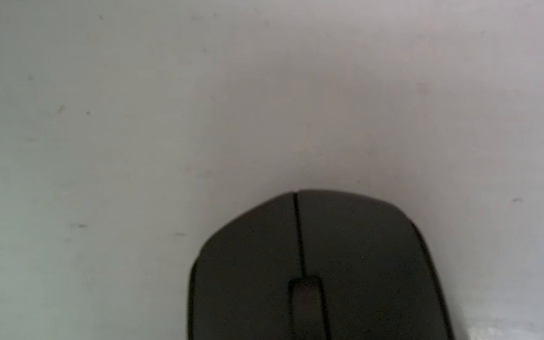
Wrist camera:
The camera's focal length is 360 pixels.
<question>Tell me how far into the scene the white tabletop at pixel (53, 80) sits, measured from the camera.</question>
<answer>Around 9.7 centimeters</answer>
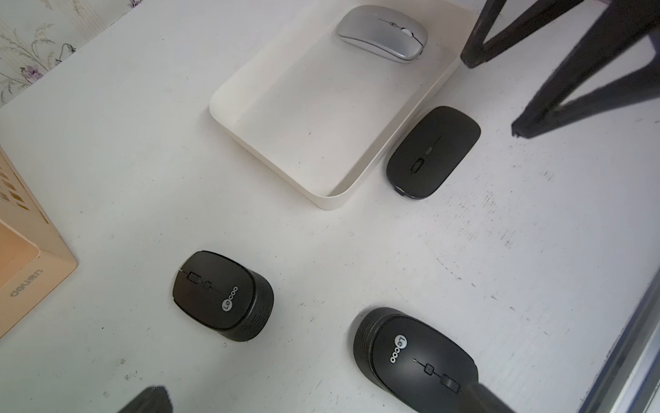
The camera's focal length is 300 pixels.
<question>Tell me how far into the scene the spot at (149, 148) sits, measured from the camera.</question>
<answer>Around 36.4 centimeters</answer>
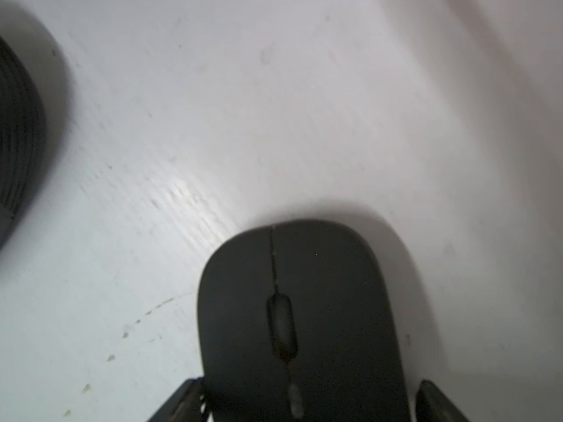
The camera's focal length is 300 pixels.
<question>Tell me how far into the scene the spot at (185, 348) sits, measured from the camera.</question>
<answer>Around 10.9 centimeters</answer>
